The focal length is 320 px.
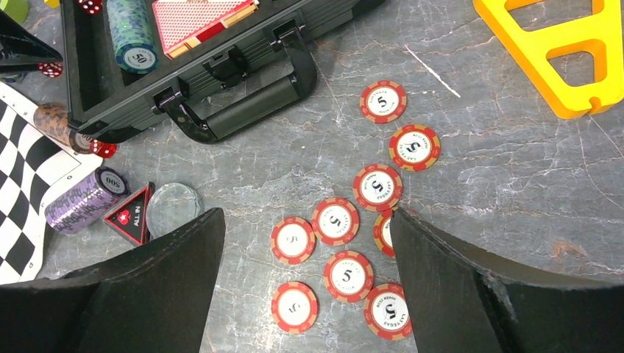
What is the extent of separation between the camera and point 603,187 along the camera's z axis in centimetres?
21.9

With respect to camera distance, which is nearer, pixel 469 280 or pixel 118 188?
pixel 469 280

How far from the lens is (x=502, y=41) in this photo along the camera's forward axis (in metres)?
0.260

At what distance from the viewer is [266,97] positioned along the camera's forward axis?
28.7cm

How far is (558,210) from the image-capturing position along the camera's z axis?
0.223m

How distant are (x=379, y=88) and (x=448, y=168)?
9.1 centimetres

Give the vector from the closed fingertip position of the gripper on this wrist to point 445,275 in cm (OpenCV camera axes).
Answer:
(4.0, 1.1, -6.0)

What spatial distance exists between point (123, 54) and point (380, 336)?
1.066 feet

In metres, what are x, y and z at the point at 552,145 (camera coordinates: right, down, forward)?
(0.179, -0.024, 0.234)

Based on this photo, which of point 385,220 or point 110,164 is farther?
point 110,164

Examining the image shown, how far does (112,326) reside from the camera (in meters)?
0.065

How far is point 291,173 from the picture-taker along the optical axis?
0.288 metres

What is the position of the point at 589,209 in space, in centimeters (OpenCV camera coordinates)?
(19.3, 2.2, 21.8)

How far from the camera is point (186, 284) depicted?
102 mm

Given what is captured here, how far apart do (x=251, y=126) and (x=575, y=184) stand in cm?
26.7

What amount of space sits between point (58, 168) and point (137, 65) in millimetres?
160

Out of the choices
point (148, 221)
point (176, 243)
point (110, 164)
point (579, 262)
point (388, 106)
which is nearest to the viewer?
point (176, 243)

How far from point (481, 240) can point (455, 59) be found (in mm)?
151

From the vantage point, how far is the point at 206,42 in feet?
0.902

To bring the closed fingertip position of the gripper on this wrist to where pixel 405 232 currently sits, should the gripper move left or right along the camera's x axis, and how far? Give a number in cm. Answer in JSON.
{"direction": "right", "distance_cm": 3.9}

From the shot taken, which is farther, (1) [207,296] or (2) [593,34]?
(2) [593,34]

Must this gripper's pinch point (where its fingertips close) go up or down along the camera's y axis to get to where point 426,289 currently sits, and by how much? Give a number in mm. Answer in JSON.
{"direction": "down", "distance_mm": 20}

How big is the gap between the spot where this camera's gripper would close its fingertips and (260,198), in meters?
0.148

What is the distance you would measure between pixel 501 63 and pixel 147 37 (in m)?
0.310

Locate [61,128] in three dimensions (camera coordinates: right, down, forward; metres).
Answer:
(-0.262, -0.052, 0.331)

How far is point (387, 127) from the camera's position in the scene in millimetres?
272

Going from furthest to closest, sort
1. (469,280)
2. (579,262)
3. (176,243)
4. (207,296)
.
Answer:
(579,262) > (207,296) > (176,243) > (469,280)
